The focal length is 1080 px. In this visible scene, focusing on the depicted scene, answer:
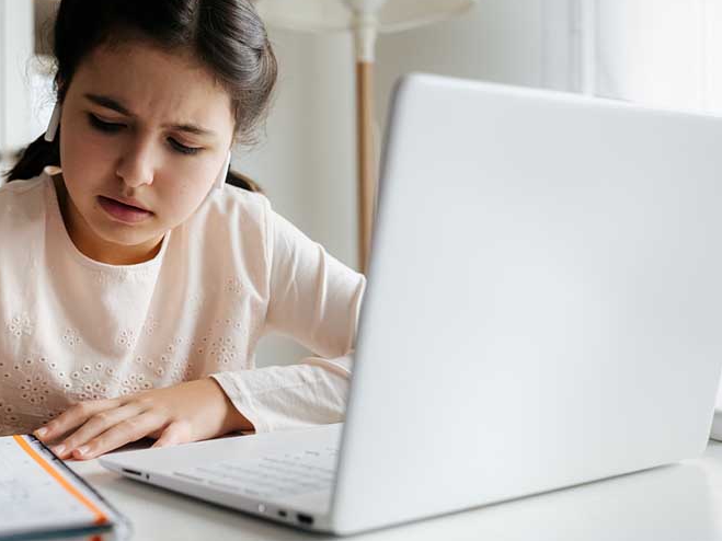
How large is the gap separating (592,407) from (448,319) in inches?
6.3

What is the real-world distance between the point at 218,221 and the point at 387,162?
787mm

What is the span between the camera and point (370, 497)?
1.82ft

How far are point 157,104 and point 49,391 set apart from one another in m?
0.32

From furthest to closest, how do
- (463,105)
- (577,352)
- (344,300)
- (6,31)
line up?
1. (6,31)
2. (344,300)
3. (577,352)
4. (463,105)

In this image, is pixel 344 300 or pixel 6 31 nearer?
pixel 344 300

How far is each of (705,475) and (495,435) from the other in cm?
22

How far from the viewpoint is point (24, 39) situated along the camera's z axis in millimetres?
2319

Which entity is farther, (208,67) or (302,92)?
(302,92)

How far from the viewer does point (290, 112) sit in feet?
9.08

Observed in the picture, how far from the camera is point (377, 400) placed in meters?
0.53

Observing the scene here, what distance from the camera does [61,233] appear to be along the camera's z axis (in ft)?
3.75

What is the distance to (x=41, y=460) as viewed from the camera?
2.21ft

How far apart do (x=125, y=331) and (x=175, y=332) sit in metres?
0.07

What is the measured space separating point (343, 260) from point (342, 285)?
154 cm

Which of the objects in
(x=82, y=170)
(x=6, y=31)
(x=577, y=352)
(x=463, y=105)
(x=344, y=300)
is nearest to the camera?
(x=463, y=105)

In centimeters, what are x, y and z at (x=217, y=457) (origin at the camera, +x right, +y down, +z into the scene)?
(-10, 13, 76)

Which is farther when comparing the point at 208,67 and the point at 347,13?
the point at 347,13

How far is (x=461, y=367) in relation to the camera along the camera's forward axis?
568 mm

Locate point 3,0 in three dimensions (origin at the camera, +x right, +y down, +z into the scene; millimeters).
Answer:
(-775, -586, 2295)

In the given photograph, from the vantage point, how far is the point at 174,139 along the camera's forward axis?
105cm

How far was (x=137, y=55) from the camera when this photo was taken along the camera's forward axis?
3.40ft

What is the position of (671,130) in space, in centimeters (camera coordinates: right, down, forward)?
(18, -8, 64)
